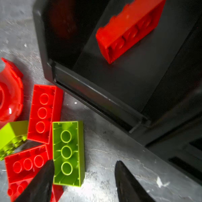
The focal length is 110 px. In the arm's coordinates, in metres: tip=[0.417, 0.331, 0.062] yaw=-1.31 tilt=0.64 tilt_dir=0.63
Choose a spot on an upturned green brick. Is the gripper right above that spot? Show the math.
Upturned green brick: at (68, 151)
Going straight down, the gripper lands at: (93, 149)
Error right in the image ≈ -0.026 m
Error up in the image ≈ 0.001 m
Image right, in the arm's axes = (cos(yaw), sin(yaw)) = (cos(-1.31), sin(-1.31)) = (0.258, -0.966)
Image up, in the arm's axes = (-sin(yaw), cos(yaw)) = (0.966, 0.258)
Move = error right × image right + error up × image up = -0.026 × (0.258, -0.966) + 0.001 × (0.966, 0.258) = (-0.006, 0.025) m
Goal = tip + move = (0.417, 0.331) + (-0.006, 0.025) = (0.411, 0.356) m
Distance to move = √((-0.006)² + 0.025²) = 0.026 m
Lined up (within 0.02 m)? 0.026 ≥ 0.02, so no
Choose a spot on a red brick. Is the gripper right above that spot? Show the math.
Red brick: at (127, 29)
Going straight down, the gripper lands at: (93, 149)
Error right in the image ≈ 0.040 m
Error up in the image ≈ 0.114 m
Image right, in the arm's axes = (cos(yaw), sin(yaw)) = (cos(-1.31), sin(-1.31)) = (0.258, -0.966)
Image up, in the arm's axes = (-sin(yaw), cos(yaw)) = (0.966, 0.258)
Move = error right × image right + error up × image up = 0.040 × (0.258, -0.966) + 0.114 × (0.966, 0.258) = (0.120, -0.009) m
Goal = tip + move = (0.417, 0.331) + (0.120, -0.009) = (0.537, 0.322) m
Distance to move = √(0.120² + (-0.009)²) = 0.120 m
Lined up (within 0.02 m)? 0.120 ≥ 0.02, so no
